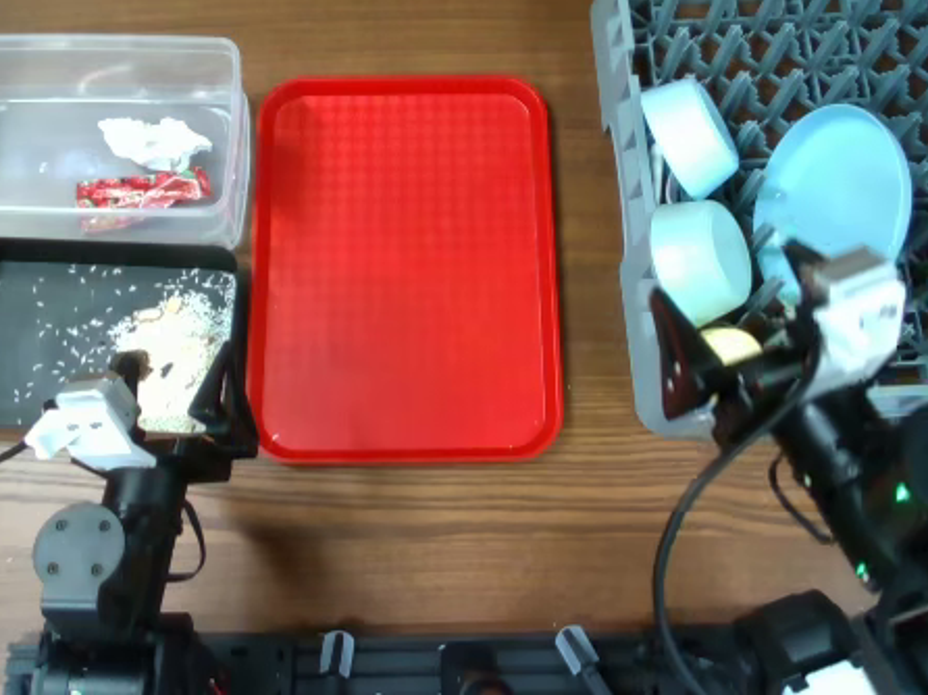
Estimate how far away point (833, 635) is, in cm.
68.7
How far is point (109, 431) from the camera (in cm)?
69.6
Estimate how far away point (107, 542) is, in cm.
58.4
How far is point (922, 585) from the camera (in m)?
0.458
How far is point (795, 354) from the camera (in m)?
0.538
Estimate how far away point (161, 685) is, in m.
0.624
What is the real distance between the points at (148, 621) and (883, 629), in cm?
47.0
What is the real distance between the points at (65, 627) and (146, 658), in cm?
5.7
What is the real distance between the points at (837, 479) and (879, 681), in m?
0.103
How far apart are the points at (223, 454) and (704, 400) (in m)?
0.358
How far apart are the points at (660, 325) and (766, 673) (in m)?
0.293
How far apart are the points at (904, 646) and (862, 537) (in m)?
0.057
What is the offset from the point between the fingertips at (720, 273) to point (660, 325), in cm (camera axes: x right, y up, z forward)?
-4.2, -3.3, -1.5
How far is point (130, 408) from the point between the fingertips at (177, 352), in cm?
6.4
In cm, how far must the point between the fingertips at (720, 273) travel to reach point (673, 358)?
6.7
